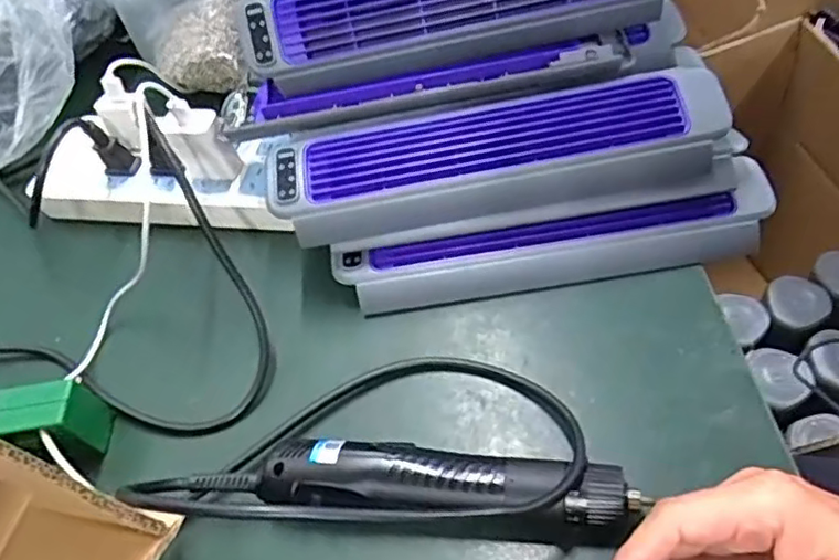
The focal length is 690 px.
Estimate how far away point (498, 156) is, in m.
0.438
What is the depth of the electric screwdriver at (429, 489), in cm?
38.1
